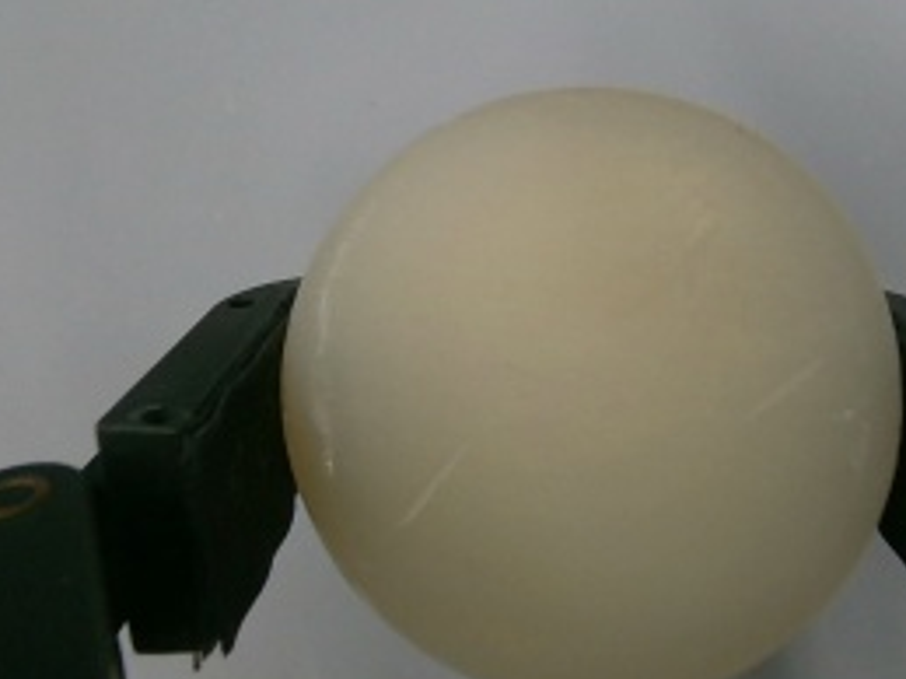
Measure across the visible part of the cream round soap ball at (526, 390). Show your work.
True size ≈ 5.6 cm
Edge pixels: (285, 390), (897, 390)
Size in pixels = 897 - 285 = 612 px
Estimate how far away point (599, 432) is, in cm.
6.2
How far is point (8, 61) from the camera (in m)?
0.169
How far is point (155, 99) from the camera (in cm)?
16.3
